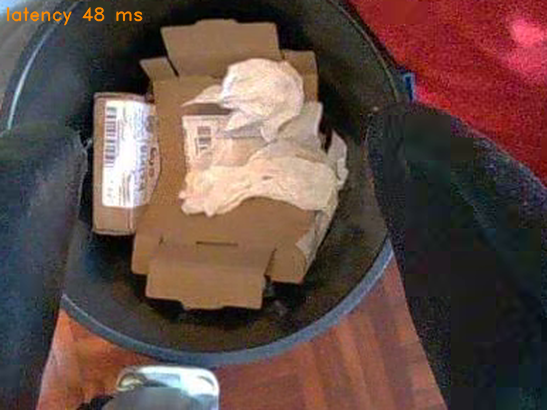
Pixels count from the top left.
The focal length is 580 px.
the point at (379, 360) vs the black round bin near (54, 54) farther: the point at (379, 360)
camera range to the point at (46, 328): 2.8 inches
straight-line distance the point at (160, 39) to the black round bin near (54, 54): 3.9 inches
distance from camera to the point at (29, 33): 17.5 inches
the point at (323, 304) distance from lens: 17.5 inches
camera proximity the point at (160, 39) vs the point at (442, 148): the point at (442, 148)
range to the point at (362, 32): 16.4 inches
